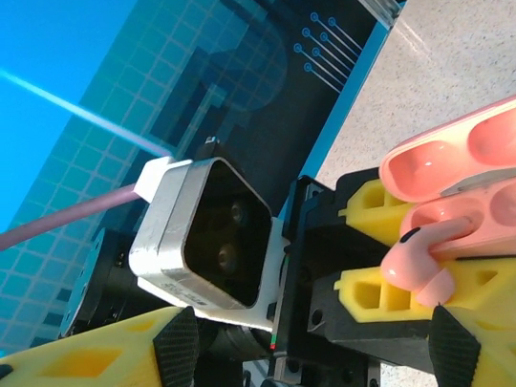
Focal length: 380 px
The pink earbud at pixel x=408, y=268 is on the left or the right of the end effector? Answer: Right
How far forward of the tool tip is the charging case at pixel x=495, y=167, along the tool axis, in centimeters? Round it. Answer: 4 cm
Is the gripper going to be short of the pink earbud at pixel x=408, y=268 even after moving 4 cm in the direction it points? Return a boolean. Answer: False
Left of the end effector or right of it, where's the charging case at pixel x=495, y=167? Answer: Right
